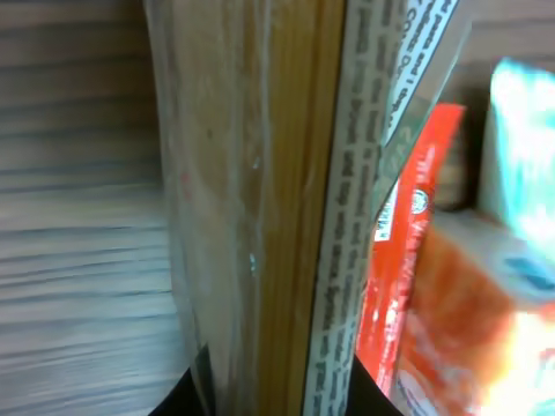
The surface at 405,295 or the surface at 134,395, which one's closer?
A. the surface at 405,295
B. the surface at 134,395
A
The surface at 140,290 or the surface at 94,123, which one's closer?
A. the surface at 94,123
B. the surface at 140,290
A
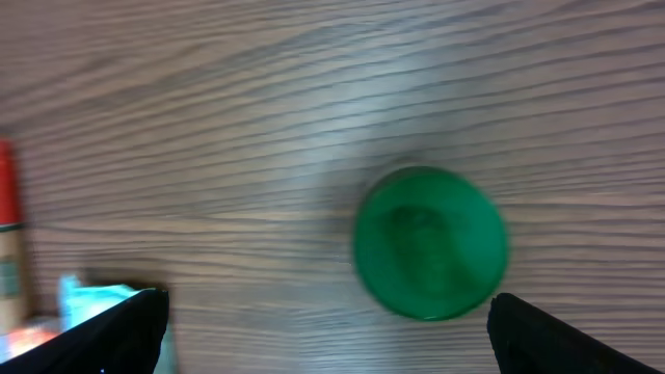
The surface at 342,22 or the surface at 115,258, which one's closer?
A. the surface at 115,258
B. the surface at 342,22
B
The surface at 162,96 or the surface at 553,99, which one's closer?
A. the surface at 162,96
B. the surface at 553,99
B
